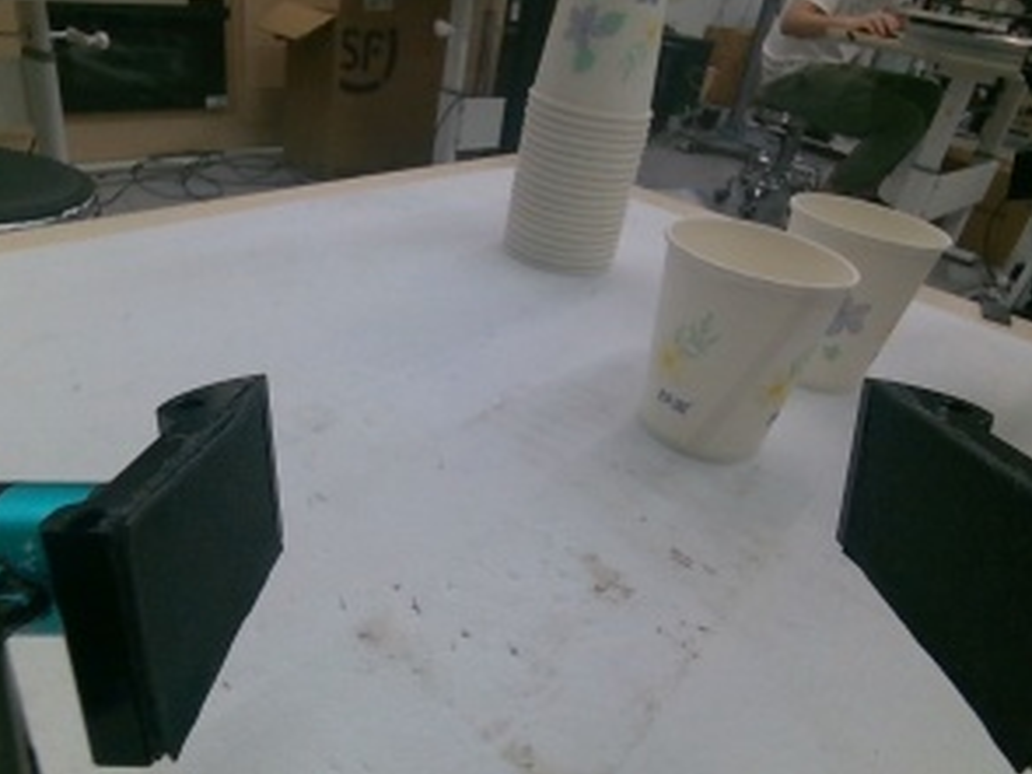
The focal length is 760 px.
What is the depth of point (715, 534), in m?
0.27
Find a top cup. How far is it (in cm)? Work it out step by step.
Position in the image: (599, 64)
Edges: (547, 39), (657, 57)
Apparent size = √((657 − 547)² + (57 − 39)²) = 111 px
Actual size ≈ 6.1 cm
Depth = focal length × actual size / apparent size = 760 × 6.1 / 111 = 41.8 cm
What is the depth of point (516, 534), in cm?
25.1
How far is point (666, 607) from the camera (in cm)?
23.2
